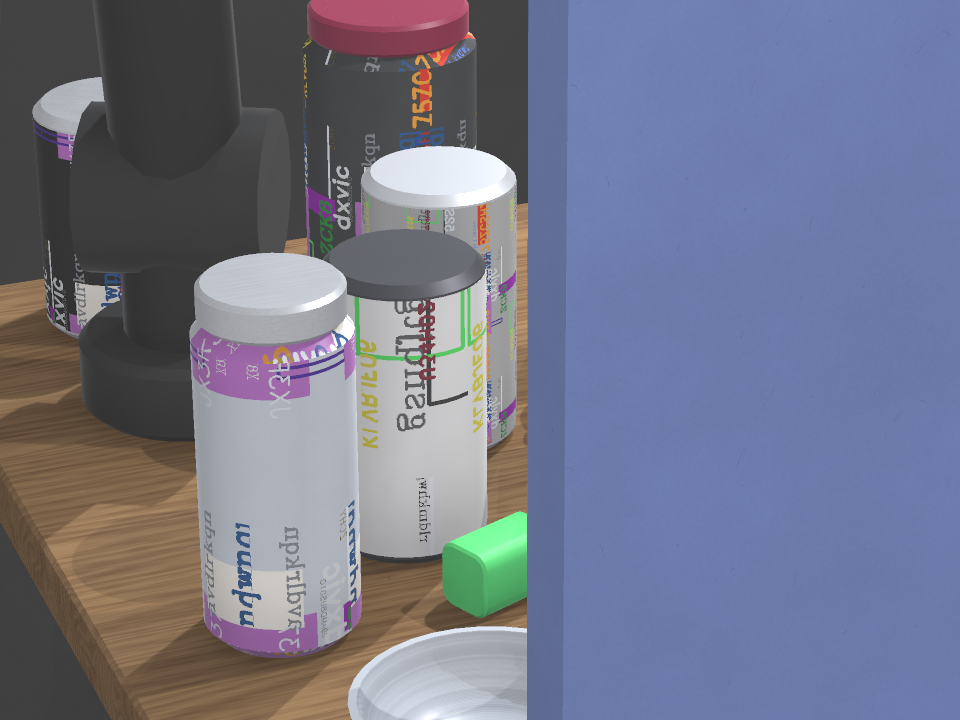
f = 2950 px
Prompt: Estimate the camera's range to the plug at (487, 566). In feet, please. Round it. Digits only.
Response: 4

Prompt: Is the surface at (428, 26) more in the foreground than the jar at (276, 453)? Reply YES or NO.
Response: NO.

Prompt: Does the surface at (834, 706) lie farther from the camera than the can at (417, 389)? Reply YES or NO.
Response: NO.

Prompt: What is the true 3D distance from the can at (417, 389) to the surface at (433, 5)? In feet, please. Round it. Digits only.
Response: 1

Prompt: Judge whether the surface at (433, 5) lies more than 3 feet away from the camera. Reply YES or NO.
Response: YES.

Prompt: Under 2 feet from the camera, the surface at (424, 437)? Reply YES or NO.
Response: NO.

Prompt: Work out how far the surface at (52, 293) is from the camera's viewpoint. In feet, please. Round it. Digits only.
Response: 5

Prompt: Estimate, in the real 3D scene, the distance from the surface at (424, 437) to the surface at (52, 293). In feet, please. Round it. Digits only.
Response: 1

